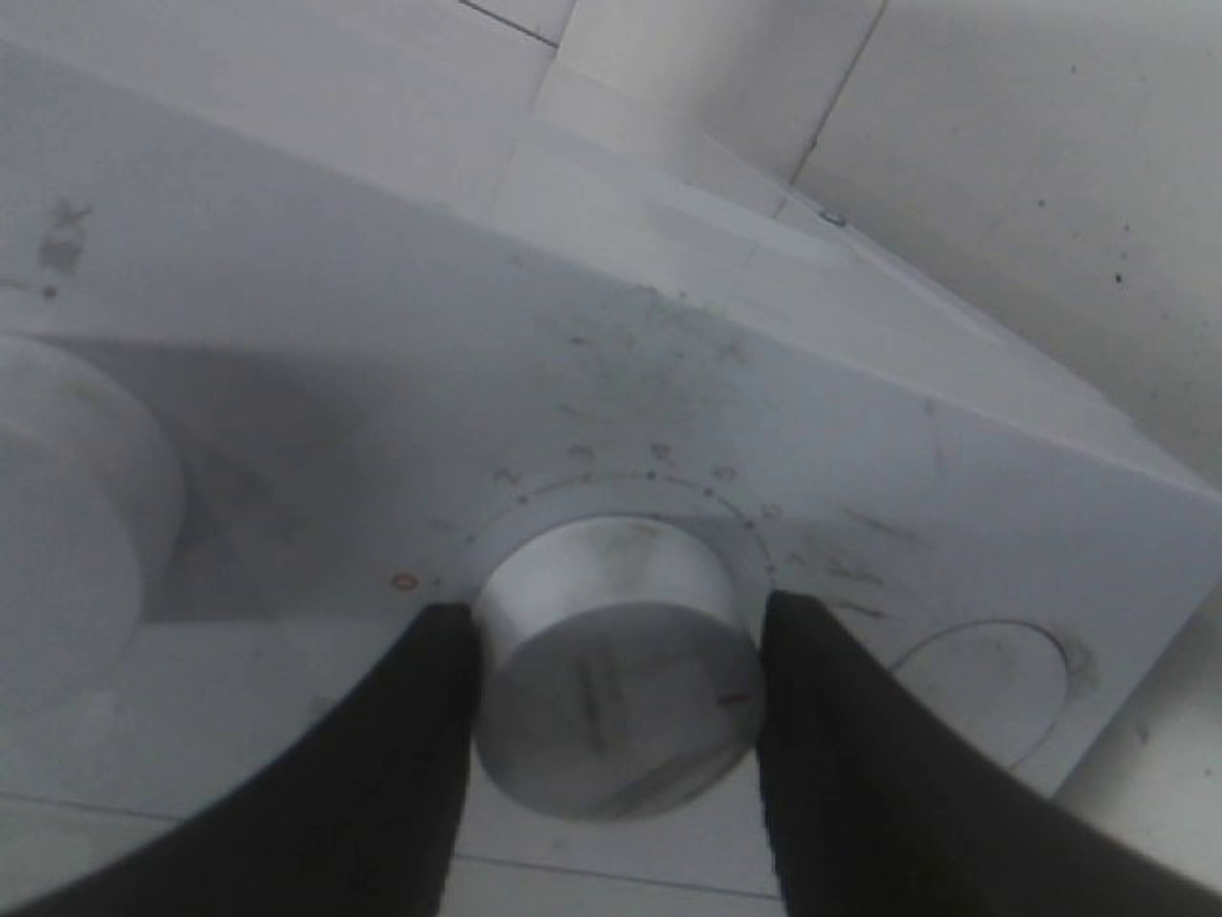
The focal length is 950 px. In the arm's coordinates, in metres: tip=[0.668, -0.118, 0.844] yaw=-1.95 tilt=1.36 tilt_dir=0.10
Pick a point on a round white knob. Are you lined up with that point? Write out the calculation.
Round white knob: at (611, 633)
Going straight down, the gripper lands at: (612, 669)
Gap right in the image: about 0.010 m
Gap up in the image: about -0.001 m
Image right, in the arm's axes = (cos(yaw), sin(yaw)) = (cos(-1.95), sin(-1.95)) = (-0.370, -0.929)
Image up, in the arm's axes = (-sin(yaw), cos(yaw)) = (0.929, -0.370)
Move = gap right * image right + gap up * image up = 0.010 * (-0.370, -0.929) + (-0.001) * (0.929, -0.370) = (-0.005, -0.009) m
Goal = tip + move = (0.668, -0.118) + (-0.005, -0.009) = (0.663, -0.127) m
Length of the move = sqrt((-0.005)^2 + (-0.009)^2) = 0.010 m
Lined up (within 0.02 m)? 0.010 < 0.02, so yes
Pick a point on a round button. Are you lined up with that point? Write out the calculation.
Round button: at (984, 698)
Going straight down, the gripper lands at: (612, 669)
Gap right in the image: about -0.004 m
Gap up in the image: about 0.009 m (as if seen from straight overhead; perspective puts the point's pixel below the landing spot)
Image right, in the arm's axes = (cos(yaw), sin(yaw)) = (cos(-1.95), sin(-1.95)) = (-0.370, -0.929)
Image up, in the arm's axes = (-sin(yaw), cos(yaw)) = (0.929, -0.370)
Move = gap right * image right + gap up * image up = -0.004 * (-0.370, -0.929) + 0.009 * (0.929, -0.370) = (0.010, 0.000) m
Goal = tip + move = (0.668, -0.118) + (0.010, 0.000) = (0.678, -0.118) m
Length of the move = sqrt(0.010^2 + 0.000^2) = 0.010 m
Lined up (within 0.02 m)? 0.010 < 0.02, so yes
